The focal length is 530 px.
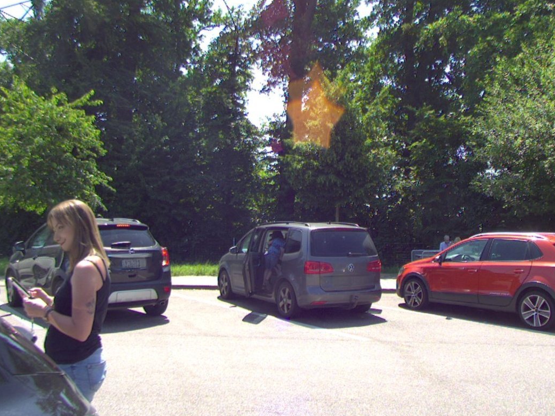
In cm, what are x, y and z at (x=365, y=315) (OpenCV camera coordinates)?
(156, 181, 932)

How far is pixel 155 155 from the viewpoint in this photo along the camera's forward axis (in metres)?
26.5

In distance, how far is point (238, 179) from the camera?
32.4 metres

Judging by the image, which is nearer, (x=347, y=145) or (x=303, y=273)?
(x=303, y=273)

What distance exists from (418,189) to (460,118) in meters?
4.97

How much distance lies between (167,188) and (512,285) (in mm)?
21430

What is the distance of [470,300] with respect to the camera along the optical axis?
931cm

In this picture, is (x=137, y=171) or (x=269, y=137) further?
(x=269, y=137)

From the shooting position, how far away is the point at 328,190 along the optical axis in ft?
60.4

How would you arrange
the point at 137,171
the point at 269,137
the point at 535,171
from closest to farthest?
the point at 535,171 < the point at 137,171 < the point at 269,137

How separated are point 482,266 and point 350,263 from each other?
2295mm

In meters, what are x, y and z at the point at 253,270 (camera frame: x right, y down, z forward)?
(-0.43, 1.07, 9.43)

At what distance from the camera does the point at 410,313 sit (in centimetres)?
960

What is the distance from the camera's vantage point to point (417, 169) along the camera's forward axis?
90.1 feet

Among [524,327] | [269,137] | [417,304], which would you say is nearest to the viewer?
[524,327]

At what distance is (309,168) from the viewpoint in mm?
18181

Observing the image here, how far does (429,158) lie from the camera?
80.5 ft

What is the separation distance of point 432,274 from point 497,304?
1418 mm

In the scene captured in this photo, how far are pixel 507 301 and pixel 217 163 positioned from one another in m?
21.1

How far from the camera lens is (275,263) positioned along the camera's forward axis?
10.1 meters

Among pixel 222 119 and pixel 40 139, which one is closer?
pixel 40 139

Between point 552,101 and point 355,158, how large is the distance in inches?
287

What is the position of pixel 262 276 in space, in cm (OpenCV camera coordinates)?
(-29, 126, 1015)
